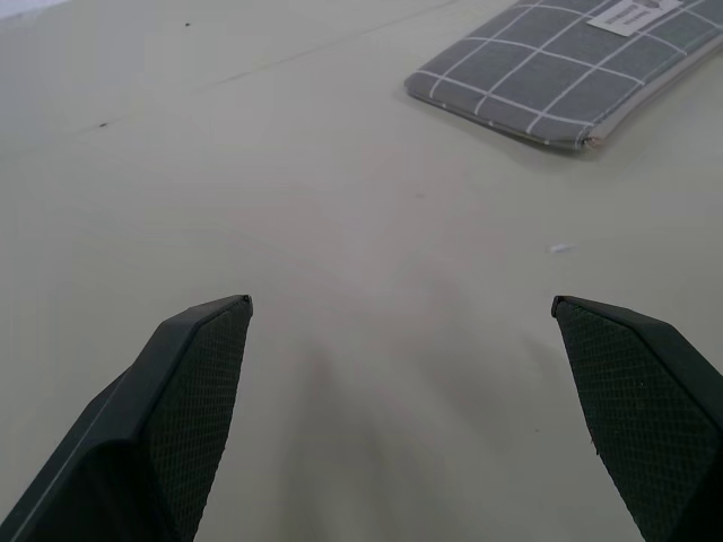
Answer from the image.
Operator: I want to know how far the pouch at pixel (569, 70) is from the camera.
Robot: I'd say 8.8in.
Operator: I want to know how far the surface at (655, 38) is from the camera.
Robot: I'd say 8.9in.
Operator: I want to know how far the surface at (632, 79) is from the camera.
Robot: I'd say 8.3in.
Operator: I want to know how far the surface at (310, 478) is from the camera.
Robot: I'd say 4.9in.
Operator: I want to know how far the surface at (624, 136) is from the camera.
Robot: I'd say 8.2in.
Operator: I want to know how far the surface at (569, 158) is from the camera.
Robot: I'd say 8.1in.
